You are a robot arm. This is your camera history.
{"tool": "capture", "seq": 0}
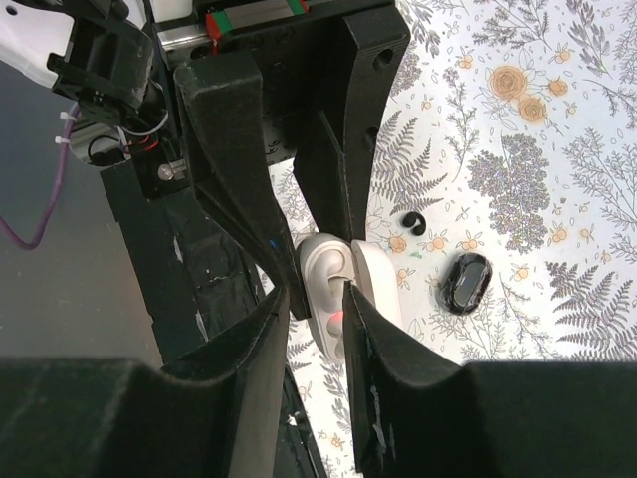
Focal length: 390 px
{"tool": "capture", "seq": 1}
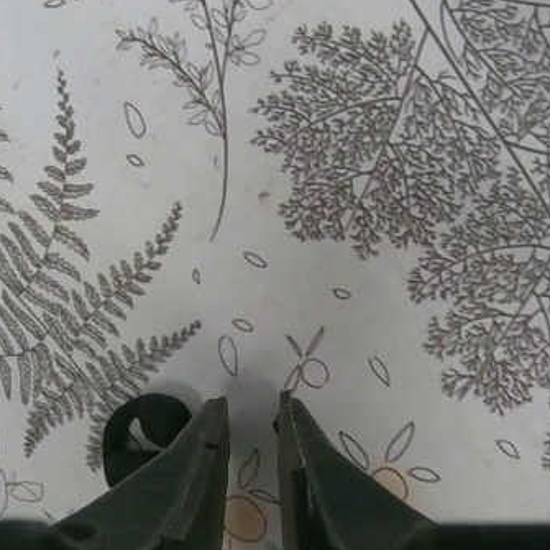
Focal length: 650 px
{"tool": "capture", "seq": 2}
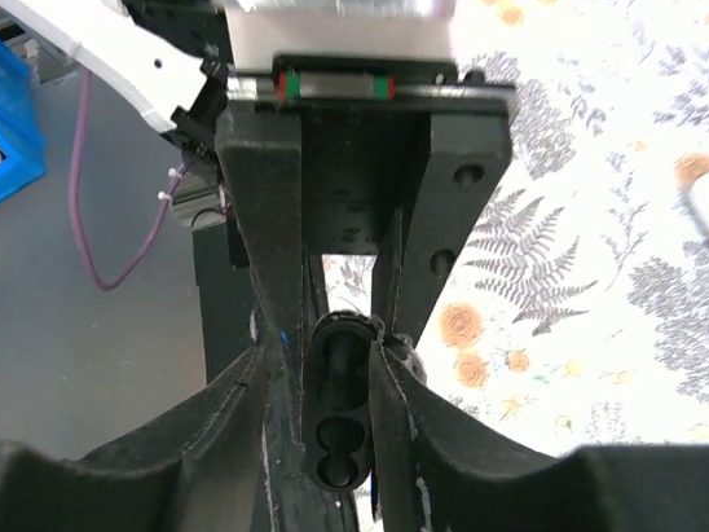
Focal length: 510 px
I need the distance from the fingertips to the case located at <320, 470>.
about 0.057m
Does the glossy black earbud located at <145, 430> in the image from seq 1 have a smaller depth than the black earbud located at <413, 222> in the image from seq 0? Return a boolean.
true
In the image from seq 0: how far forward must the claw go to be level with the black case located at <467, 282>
about 0.144m
